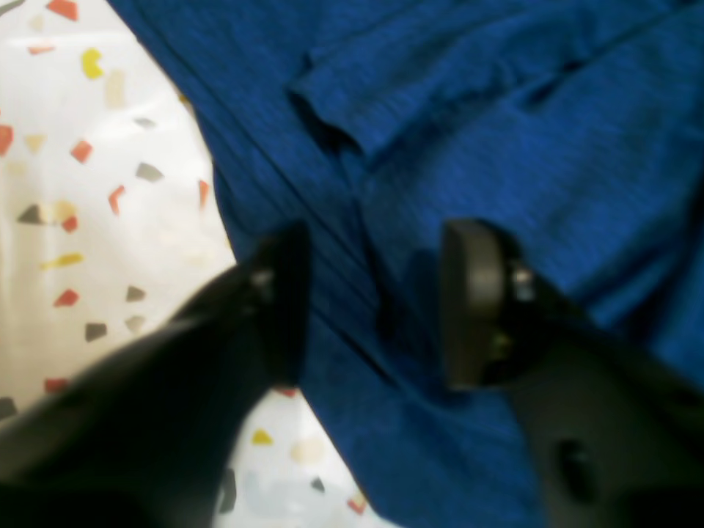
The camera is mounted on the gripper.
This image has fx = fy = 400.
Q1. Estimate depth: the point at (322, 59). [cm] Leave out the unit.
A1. 15.9

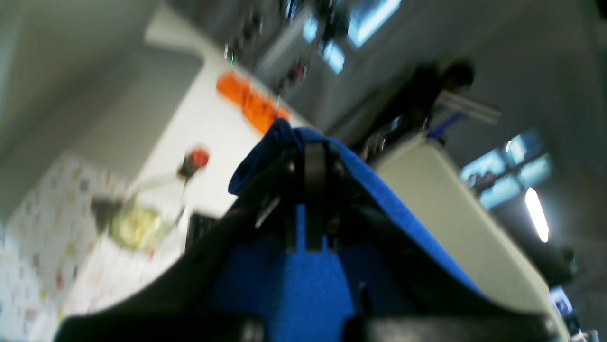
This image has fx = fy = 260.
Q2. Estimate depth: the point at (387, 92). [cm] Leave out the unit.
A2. 231.1

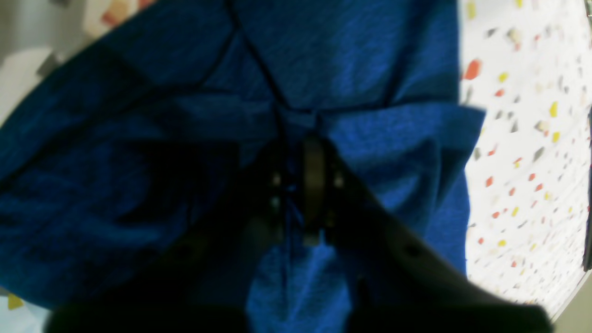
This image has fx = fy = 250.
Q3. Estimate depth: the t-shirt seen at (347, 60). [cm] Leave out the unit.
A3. 11.2

